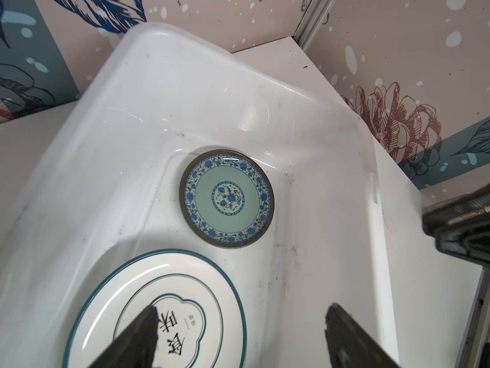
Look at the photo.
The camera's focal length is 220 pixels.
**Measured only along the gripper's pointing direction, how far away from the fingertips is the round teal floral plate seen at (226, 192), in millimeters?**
255 mm

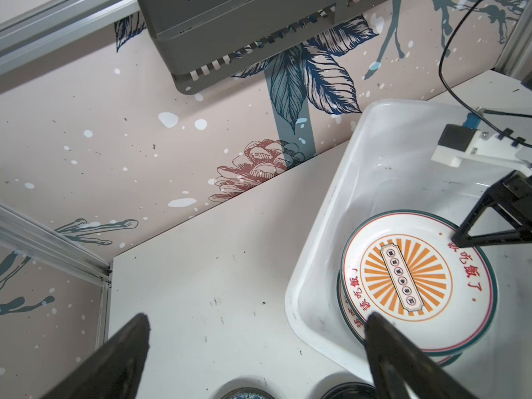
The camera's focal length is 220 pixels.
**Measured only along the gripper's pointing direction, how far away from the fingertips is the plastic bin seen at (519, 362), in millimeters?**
103 mm

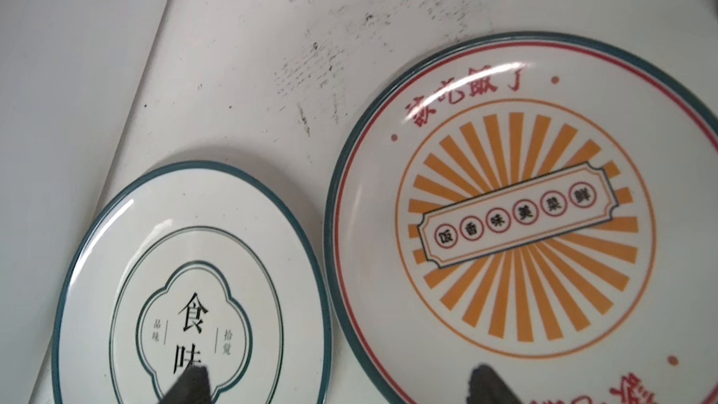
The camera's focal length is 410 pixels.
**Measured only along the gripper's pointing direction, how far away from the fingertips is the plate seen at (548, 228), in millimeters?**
92 mm

